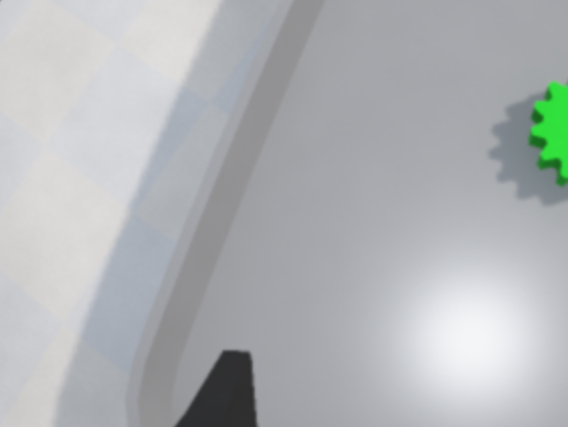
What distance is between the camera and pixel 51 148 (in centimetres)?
24.2

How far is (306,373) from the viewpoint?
20.8 cm

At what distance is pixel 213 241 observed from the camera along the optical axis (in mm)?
212

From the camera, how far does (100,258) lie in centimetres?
23.1

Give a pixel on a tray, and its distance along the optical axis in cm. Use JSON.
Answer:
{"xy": [506, 292], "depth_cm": 20.1}

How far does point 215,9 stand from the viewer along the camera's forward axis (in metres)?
0.241
